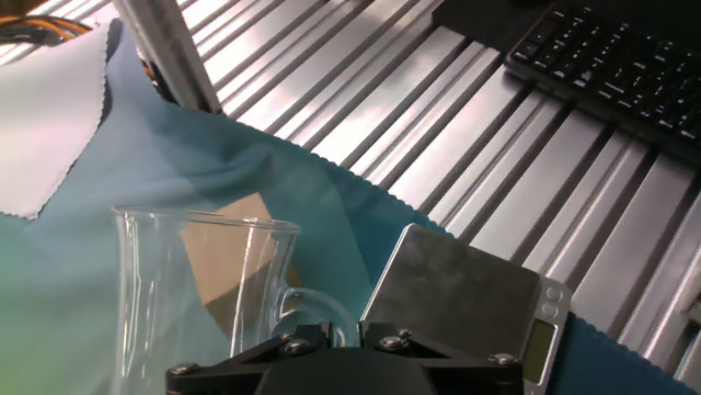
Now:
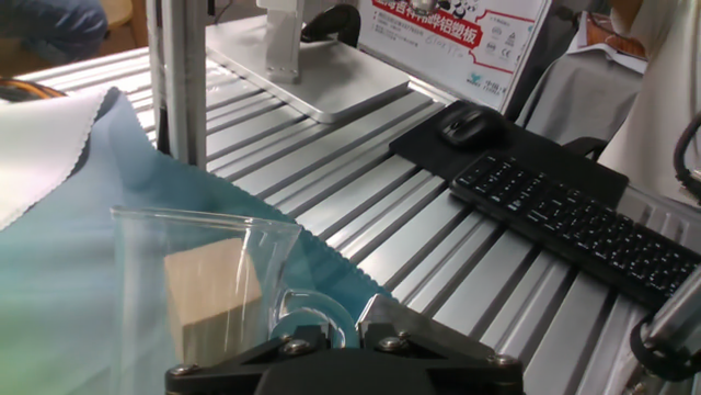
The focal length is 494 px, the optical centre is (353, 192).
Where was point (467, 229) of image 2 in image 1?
[525, 115]
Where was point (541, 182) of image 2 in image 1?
[621, 38]
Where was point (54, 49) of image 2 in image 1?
out of view
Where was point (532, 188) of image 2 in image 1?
[609, 49]
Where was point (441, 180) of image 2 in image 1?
[496, 53]
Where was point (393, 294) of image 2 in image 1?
[431, 217]
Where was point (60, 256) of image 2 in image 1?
[106, 217]
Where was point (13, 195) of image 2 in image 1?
[54, 157]
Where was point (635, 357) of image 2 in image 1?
out of view
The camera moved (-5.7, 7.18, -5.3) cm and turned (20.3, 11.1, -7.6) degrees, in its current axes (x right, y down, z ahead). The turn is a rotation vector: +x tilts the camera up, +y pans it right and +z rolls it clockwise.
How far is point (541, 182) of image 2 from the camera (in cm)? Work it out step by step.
Same point in image 1: (621, 38)
Lens distortion: small
With the camera's turn undone = (621, 38) rotated by (-20.3, -11.1, 7.6) degrees = (506, 249)
Disparity in y = 249 - 182 = 67 px
Pixels from centre = 249 - 192 = 57 px
Depth = (focal length × move down - pixels from centre × move ahead) / disparity = (494 × 7.18 - 57 × (-5.3)) / 67 = (3546.92 - (-302.1)) / 67 = 3849.02 / 67 = 57.4 cm
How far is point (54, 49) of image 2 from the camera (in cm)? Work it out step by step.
Same point in image 1: out of view, so can't triangulate
Depth by eye ≈ 109.2 cm
